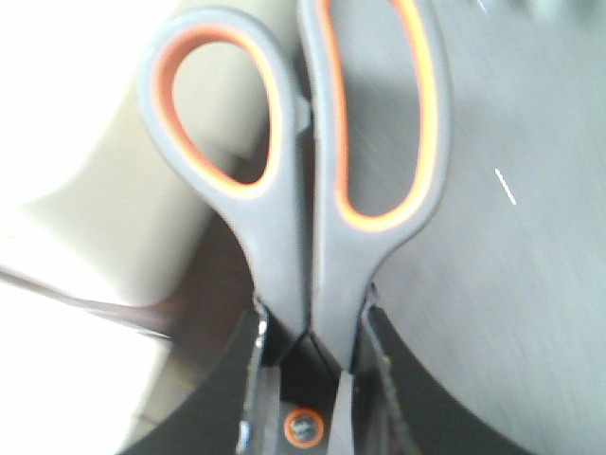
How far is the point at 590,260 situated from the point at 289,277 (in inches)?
14.76

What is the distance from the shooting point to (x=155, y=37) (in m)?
0.104

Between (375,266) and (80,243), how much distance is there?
87 millimetres

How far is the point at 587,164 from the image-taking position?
1.460ft

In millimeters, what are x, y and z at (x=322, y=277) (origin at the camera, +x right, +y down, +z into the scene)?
(4, 14, 110)

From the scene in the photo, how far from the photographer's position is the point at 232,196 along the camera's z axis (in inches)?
4.20

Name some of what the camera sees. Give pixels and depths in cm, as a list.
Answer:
- scissors (303, 181): 11.2 cm

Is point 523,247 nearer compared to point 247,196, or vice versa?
point 247,196

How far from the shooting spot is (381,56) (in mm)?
527

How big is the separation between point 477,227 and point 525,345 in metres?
0.107

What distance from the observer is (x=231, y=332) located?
0.213 meters

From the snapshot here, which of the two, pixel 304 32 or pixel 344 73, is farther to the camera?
pixel 344 73

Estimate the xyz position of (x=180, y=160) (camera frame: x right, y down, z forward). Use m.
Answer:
(-0.029, -0.013, 0.107)

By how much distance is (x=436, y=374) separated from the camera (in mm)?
345

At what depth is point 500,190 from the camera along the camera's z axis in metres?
0.434

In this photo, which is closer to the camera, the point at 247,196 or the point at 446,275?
the point at 247,196

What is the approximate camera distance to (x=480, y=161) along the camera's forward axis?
0.451 meters

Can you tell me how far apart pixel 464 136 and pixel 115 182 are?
40.0 centimetres
